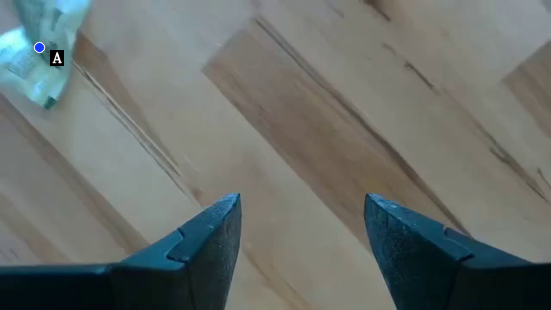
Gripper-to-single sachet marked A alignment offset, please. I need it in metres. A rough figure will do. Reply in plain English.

To point right at the single sachet marked A, I need to shift 0.13 m left and 0.06 m up.

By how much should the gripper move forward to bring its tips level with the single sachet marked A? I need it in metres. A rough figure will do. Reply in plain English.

The approach-axis offset between the TCP and the single sachet marked A is 0.05 m.

